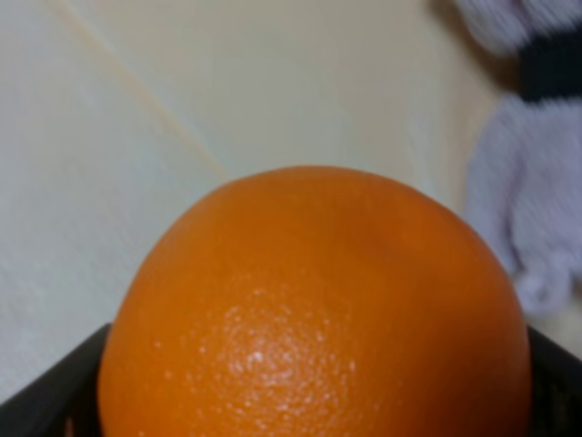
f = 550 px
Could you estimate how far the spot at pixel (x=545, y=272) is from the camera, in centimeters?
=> 21.4 cm
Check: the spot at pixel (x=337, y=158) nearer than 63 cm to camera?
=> yes
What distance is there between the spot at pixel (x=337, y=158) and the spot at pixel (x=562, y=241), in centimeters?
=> 10.8 cm
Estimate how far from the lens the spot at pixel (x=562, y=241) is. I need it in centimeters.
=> 21.0 cm
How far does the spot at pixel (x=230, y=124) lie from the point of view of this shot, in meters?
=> 0.274 m
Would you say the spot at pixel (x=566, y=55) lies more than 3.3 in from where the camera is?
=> yes
